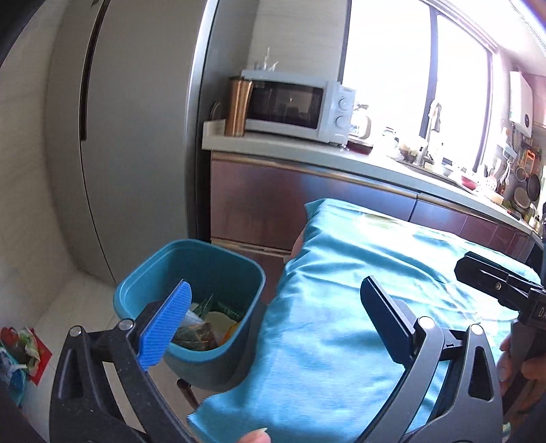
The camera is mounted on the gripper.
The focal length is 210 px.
Quick check: how far is the microwave at <293, 106> from the blue trash bin at <204, 272> (inches)?
Answer:
around 25.1 inches
Is it the case that the teal cloth at <358, 266> is closer to the camera than the spot at pixel <277, 152>?
Answer:
yes
depth from camera for the counter at <307, 150>
I need it in inches.
Answer:
around 22.8 inches
What distance separates the microwave at <293, 106> from the camera (inches)?
Answer:
around 27.0 inches
